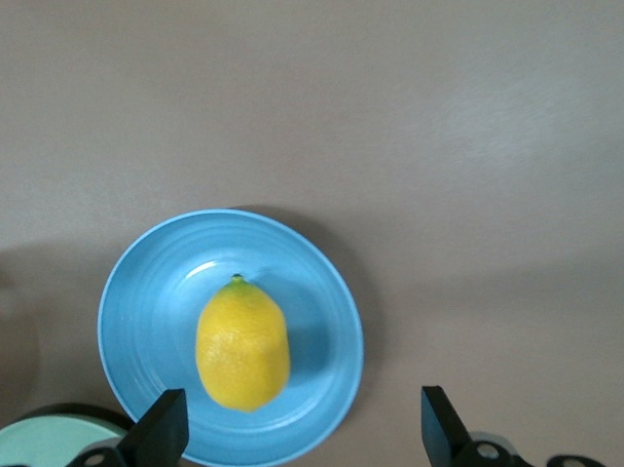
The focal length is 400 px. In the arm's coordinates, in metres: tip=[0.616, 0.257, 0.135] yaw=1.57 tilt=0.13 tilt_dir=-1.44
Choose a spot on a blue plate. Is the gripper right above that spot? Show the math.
Blue plate: pixel (308, 308)
Going straight down, the gripper lands at: (336, 309)
Gap right in the image ≈ -0.021 m
Gap up in the image ≈ -0.001 m
Image right, in the arm's axes = (cos(yaw), sin(yaw)) = (cos(1.57), sin(1.57)) = (0.001, 1.000)
Image up, in the arm's axes = (-sin(yaw), cos(yaw)) = (-1.000, 0.001)
Move = gap right × image right + gap up × image up = -0.021 × (0.001, 1.000) + (-0.001) × (-1.000, 0.001) = (0.001, -0.021) m
Goal = tip + move = (0.616, 0.257) + (0.001, -0.021) = (0.617, 0.236) m
Length of the move = √(0.001² + (-0.021)²) = 0.021 m
Lined up (within 0.02 m)? 0.021 ≥ 0.02, so no
